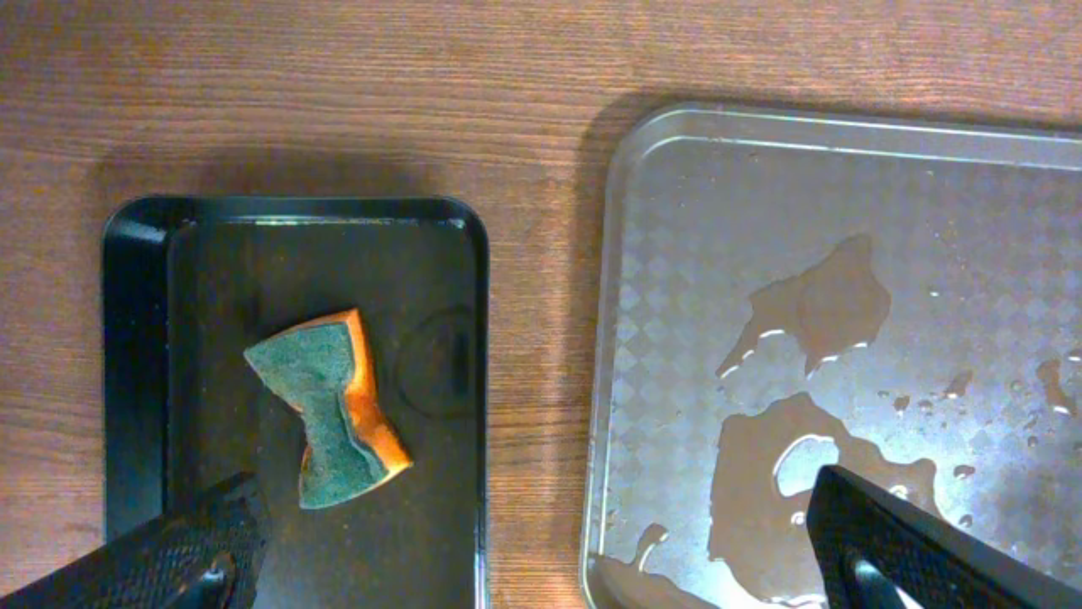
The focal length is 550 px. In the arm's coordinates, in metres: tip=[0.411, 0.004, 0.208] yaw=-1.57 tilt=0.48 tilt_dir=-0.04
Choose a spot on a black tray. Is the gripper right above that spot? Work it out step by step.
Black tray: pixel (205, 269)
Spot straight below the gripper: (530, 372)
Gap right in the image ≈ -0.183 m
Gap up in the image ≈ 0.055 m
Image right, in the arm's axes = (cos(yaw), sin(yaw)) = (cos(-1.57), sin(-1.57)) = (0.001, -1.000)
Image up, in the arm's axes = (-sin(yaw), cos(yaw)) = (1.000, 0.001)
Move = gap right × image right + gap up × image up = -0.183 × (0.001, -1.000) + 0.055 × (1.000, 0.001) = (0.055, 0.183) m
Goal = tip + move = (0.411, 0.004) + (0.055, 0.183) = (0.466, 0.187) m
Length of the move = √(0.055² + 0.183²) = 0.191 m
Lined up (within 0.02 m)? 0.191 ≥ 0.02, so no
